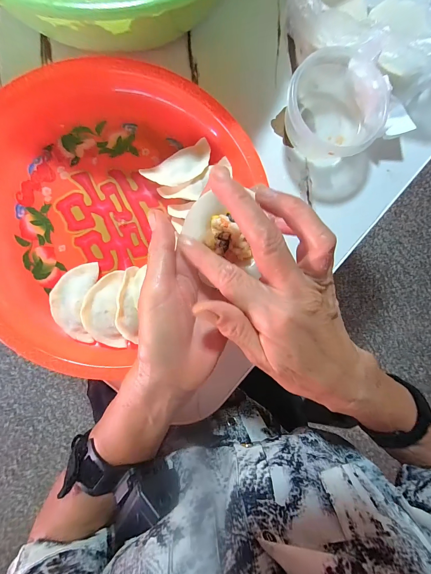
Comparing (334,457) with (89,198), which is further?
(89,198)

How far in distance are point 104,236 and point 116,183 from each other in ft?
0.185

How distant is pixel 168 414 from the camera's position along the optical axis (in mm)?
202

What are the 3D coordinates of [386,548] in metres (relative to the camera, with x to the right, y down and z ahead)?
(0.105, 0.161, 0.164)

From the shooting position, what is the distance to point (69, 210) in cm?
27.1

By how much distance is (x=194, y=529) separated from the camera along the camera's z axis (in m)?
0.173

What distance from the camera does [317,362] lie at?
6.80 inches

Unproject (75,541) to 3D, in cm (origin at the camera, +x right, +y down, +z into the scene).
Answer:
(-11.5, 20.9, 22.0)

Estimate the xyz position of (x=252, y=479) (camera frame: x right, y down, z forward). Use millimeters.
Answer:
(28, 145, 201)

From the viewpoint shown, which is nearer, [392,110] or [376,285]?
[392,110]

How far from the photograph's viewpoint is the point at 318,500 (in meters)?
0.195

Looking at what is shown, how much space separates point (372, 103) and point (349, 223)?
12.2 cm

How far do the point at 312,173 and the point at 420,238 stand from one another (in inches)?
37.98

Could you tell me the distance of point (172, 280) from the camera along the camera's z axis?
0.186 m

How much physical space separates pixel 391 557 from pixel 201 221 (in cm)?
24.2

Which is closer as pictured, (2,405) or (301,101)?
(301,101)

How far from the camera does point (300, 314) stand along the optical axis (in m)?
0.162

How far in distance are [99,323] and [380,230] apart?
107.6 centimetres

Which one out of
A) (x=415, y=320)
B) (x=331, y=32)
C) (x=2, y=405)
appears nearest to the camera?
(x=331, y=32)

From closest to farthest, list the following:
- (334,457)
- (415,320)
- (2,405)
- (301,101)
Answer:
(334,457) < (301,101) < (2,405) < (415,320)

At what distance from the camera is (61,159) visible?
269 mm

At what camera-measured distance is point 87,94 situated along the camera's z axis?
25.8cm

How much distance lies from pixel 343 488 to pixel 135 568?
0.482 feet
